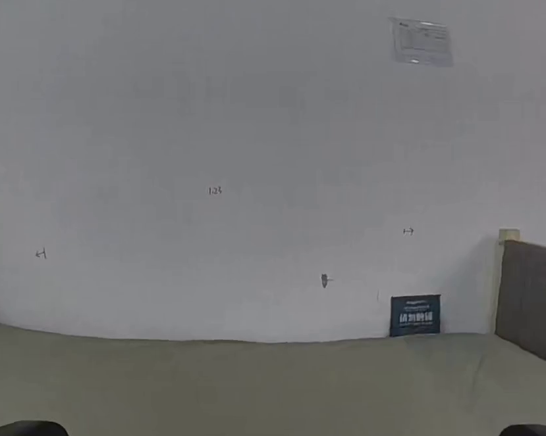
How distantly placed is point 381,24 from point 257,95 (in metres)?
0.47

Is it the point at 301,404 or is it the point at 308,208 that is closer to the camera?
the point at 301,404

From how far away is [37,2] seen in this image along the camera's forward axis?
1107 mm

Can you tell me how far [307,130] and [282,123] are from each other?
0.257 feet

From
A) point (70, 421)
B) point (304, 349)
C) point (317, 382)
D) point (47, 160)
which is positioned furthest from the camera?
point (47, 160)

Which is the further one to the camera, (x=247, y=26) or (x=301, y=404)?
(x=247, y=26)

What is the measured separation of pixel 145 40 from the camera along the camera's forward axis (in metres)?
1.11

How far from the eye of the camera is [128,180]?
3.723 feet

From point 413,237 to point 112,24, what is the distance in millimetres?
1234

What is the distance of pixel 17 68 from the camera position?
112.2 cm

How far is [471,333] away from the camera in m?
1.11

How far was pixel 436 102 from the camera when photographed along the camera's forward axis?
3.606 feet

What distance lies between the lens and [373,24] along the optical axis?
1.08 meters

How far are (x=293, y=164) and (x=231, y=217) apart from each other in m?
0.25

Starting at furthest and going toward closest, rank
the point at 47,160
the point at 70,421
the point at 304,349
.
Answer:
the point at 47,160
the point at 304,349
the point at 70,421

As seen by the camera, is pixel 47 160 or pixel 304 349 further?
pixel 47 160

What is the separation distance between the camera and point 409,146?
111.0 cm

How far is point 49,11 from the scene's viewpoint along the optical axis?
1.11 meters

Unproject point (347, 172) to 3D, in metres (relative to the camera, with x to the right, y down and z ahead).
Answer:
(0.225, -0.139, 1.117)

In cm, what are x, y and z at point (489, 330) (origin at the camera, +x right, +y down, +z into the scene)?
(74.8, 38.0, 111.0)

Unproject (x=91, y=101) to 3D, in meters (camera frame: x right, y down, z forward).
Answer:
(-0.605, -0.394, 1.125)

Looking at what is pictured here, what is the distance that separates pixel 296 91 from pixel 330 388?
839 millimetres

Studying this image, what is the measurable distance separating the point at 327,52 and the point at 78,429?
1.19 m
